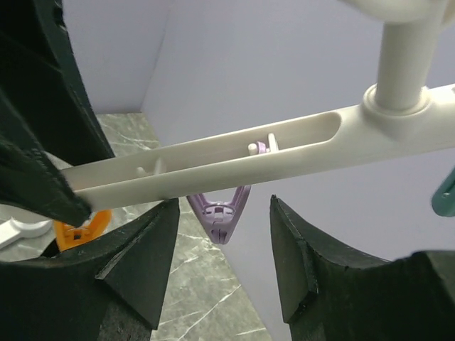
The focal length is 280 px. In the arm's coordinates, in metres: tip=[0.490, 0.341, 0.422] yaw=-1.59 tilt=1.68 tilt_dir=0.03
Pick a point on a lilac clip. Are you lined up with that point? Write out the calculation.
Lilac clip: pixel (218, 217)
Going straight down, the gripper lands at: (222, 203)
Offset right in the image ≈ 0.001 m
Offset up in the image ≈ -0.004 m
Image right, in the arm's axes = (cos(yaw), sin(yaw)) = (cos(-1.59), sin(-1.59)) = (-0.019, -1.000)
Image up, in the arm's axes = (-sin(yaw), cos(yaw)) = (1.000, -0.019)
Move = offset right × image right + offset up × image up = 0.001 × (-0.019, -1.000) + (-0.004) × (1.000, -0.019) = (-0.004, -0.001) m
Target = tip + move = (0.490, 0.341) + (-0.004, -0.001) = (0.486, 0.340) m
Length of the move = √((-0.004)² + (-0.001)²) = 0.004 m
Lined up (within 0.02 m)? 0.004 < 0.02, so yes
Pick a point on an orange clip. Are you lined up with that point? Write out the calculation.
Orange clip: pixel (70, 237)
Going straight down, the gripper lands at: (222, 203)
Offset right in the image ≈ -0.071 m
Offset up in the image ≈ -0.005 m
Image right, in the arm's axes = (cos(yaw), sin(yaw)) = (cos(-1.59), sin(-1.59)) = (-0.019, -1.000)
Image up, in the arm's axes = (-sin(yaw), cos(yaw)) = (1.000, -0.019)
Move = offset right × image right + offset up × image up = -0.071 × (-0.019, -1.000) + (-0.005) × (1.000, -0.019) = (-0.004, 0.071) m
Target = tip + move = (0.490, 0.341) + (-0.004, 0.071) = (0.486, 0.412) m
Length of the move = √((-0.004)² + 0.071²) = 0.071 m
Lined up (within 0.02 m)? 0.071 ≥ 0.02, so no
